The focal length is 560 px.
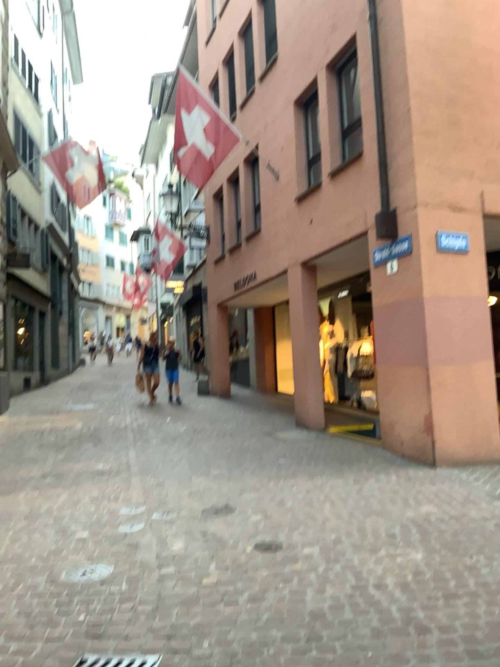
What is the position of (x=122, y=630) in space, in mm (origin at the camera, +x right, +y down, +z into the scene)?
(-599, 1440, 2641)

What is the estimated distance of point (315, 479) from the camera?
4836mm

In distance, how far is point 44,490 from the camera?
4.88 metres

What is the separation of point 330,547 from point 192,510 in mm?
1231

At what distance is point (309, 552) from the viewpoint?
3.61m

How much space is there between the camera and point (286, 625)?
2646mm

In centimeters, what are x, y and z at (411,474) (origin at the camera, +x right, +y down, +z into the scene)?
(139, 126, 476)

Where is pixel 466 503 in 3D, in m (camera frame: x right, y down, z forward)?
(1.58, 1.28, 4.06)

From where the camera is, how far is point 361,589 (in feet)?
9.90

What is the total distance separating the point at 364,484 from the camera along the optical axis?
15.1 feet

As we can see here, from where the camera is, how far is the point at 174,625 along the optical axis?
2.69 m

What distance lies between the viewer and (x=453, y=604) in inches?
111

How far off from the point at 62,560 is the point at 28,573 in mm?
286

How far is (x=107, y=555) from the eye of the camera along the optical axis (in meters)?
3.76
